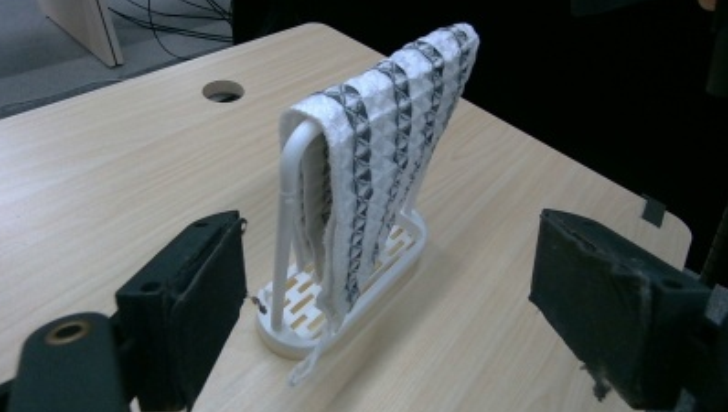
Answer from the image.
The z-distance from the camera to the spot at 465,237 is 15.1 inches.
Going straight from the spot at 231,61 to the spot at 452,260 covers 15.5 inches.
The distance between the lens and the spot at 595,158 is 39.1 inches.
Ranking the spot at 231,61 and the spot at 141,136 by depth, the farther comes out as the spot at 231,61.
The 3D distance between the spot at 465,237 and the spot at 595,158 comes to 31.2 inches.
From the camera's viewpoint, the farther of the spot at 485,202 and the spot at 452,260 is the spot at 485,202.
